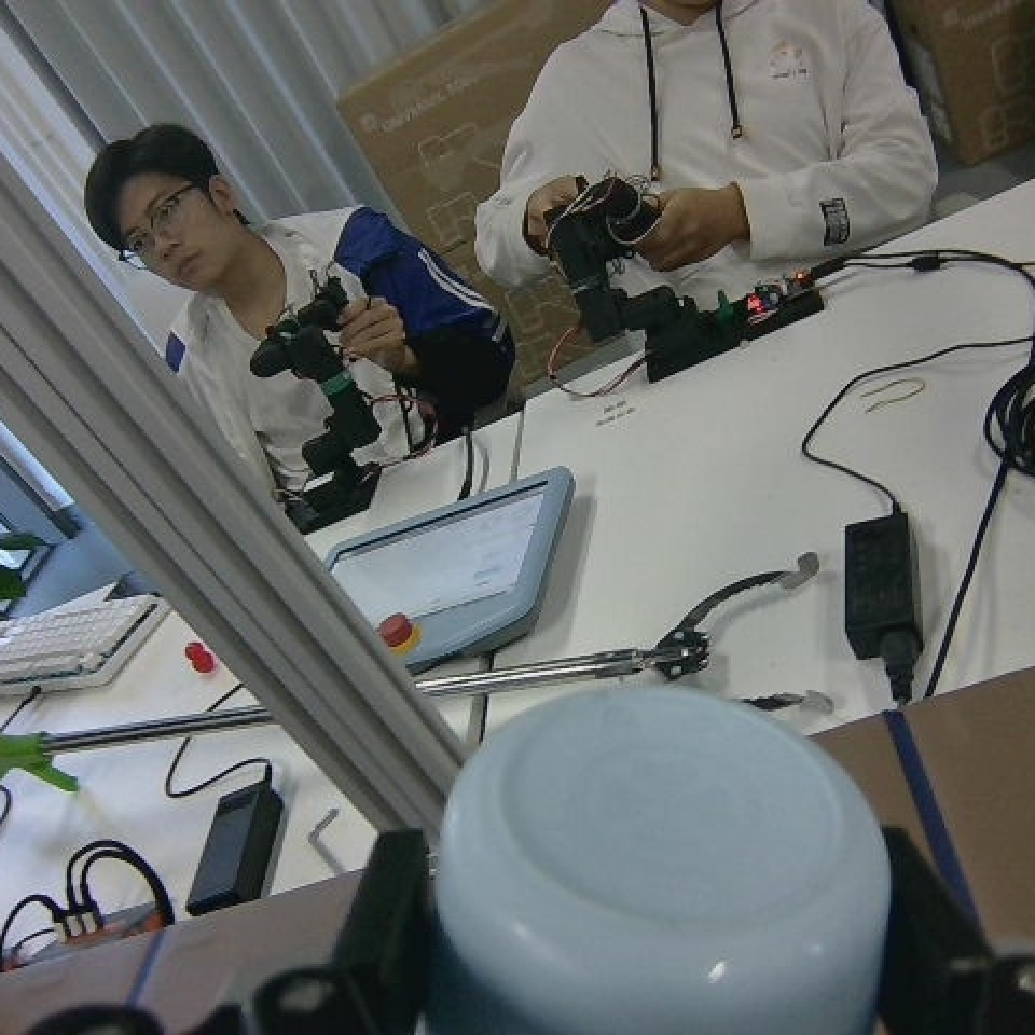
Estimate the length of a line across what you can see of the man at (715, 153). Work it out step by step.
Actual size ≈ 59.4 cm
Edges: (505, 153), (932, 153)
Size in pixels = 932 - 505 = 427 px
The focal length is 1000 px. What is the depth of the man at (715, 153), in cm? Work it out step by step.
Distance from the camera = focal length * actual size / size in pixels = 1000 * 59.4 / 427 = 139.1 cm
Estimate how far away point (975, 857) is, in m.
0.44
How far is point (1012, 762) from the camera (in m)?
0.47
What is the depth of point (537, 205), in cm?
136.3
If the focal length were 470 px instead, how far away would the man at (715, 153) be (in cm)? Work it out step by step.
Distance from the camera = focal length * actual size / size in pixels = 470 * 59.4 / 427 = 65.4 cm
